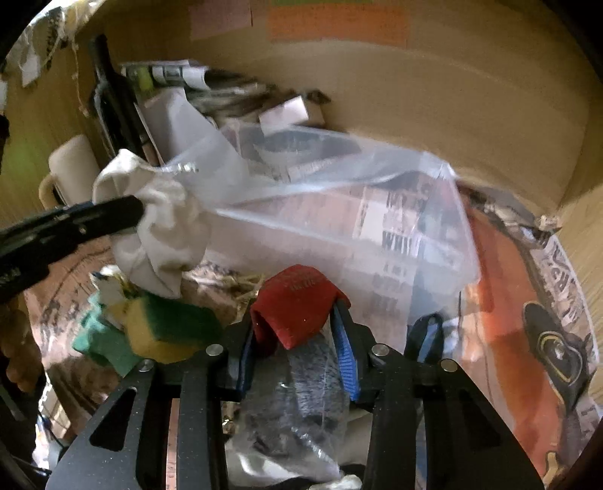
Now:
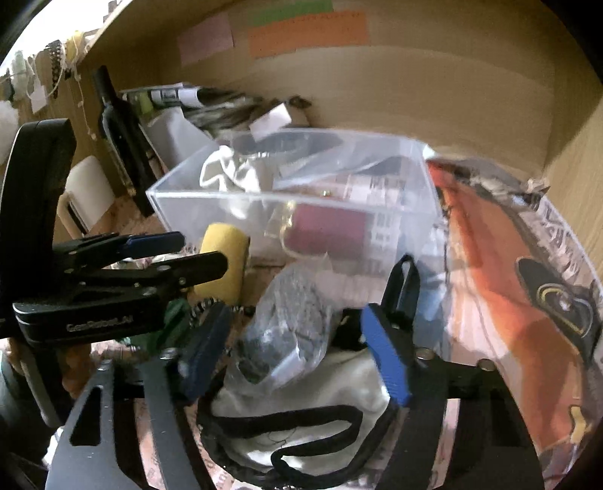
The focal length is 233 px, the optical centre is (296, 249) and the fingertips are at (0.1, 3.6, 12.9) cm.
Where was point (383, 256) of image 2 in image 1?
[399, 294]
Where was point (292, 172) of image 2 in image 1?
[302, 175]
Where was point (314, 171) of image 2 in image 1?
[327, 178]
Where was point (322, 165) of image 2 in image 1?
[336, 172]
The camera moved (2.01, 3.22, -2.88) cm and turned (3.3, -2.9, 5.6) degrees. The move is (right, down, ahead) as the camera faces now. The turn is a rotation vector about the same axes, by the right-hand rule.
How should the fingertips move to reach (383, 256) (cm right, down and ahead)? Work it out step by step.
Match in image 1: (399, 294)
Lens distortion: too large to triangulate
Depth by eye ~ 16.6 cm
Right of the camera ~ 6.5 cm
Down from the camera ~ 0.5 cm
Offset = (right, down, depth) - fingertips = (6.5, 0.5, 16.6) - (0.1, 3.6, 12.9) = (6.4, -3.1, 3.7) cm
Between the fingers? no
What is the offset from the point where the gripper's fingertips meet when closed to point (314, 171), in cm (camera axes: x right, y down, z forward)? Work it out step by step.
Match in image 1: (327, 178)
Lens distortion: small
Without the rotation = (327, 178) rotated by (-3.3, 2.9, -5.6) degrees = (332, 189)
Parallax in x = 332 - 314 = 18 px
Pixels from centre = 332 - 296 = 36 px
Depth = (focal length * move right - pixels from centre * move ahead) / parallax = (233 * 2.01 - 36 * (-2.88)) / 18 = (468.33 - (-103.68)) / 18 = 572.01 / 18 = 31.8 cm
Right of the camera ~ 2.5 cm
Down from the camera ~ -11.2 cm
Offset = (right, down, depth) - fingertips = (2.5, -11.2, 31.8) - (0.1, 3.6, 12.9) = (2.4, -14.8, 18.9) cm
Between the fingers? no
